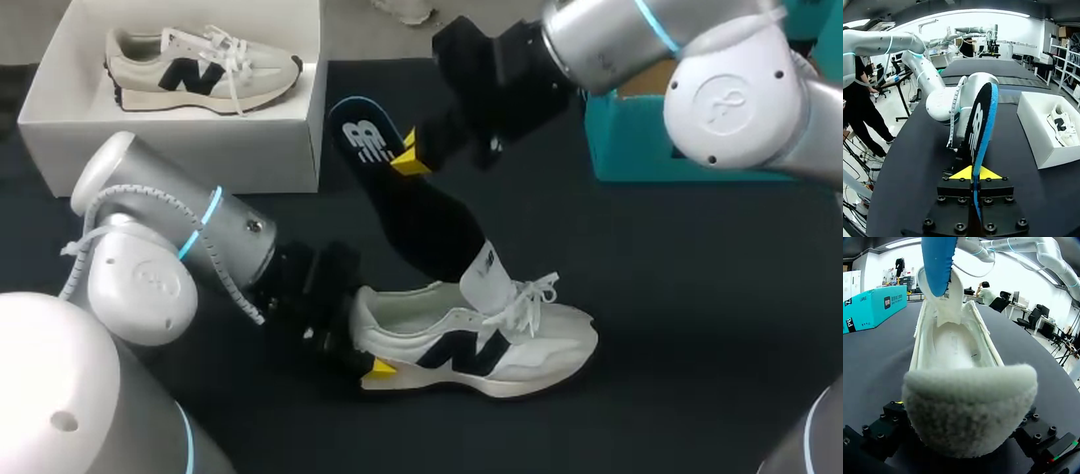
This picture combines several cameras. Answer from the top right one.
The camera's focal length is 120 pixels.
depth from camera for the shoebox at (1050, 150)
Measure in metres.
0.272 metres

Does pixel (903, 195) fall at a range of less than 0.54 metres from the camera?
yes

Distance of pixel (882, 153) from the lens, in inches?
50.4 inches

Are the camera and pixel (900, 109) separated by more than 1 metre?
yes

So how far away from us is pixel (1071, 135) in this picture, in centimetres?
35.6 centimetres

